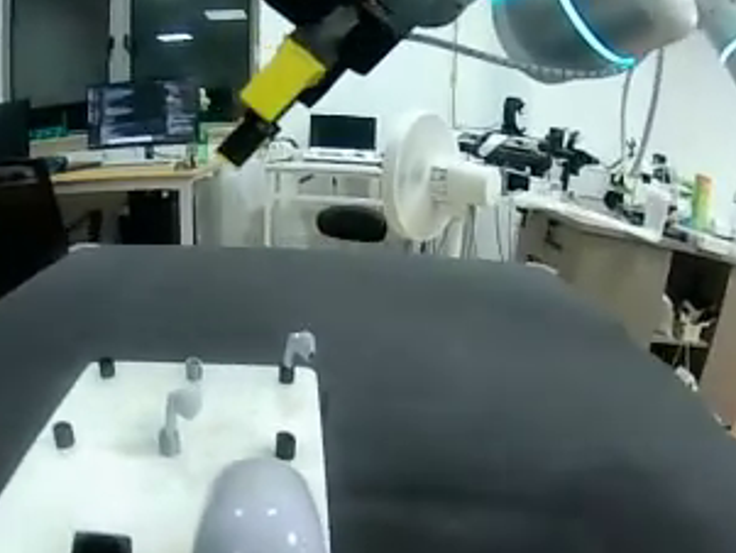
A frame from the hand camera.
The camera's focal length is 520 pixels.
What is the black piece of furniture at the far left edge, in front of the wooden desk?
An office chair

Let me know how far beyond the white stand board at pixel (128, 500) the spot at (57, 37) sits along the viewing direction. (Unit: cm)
236.7

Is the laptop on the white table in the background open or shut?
The laptop is open, with its dark screen raised.

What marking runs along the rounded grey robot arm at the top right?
A glowing blue-cyan stripe

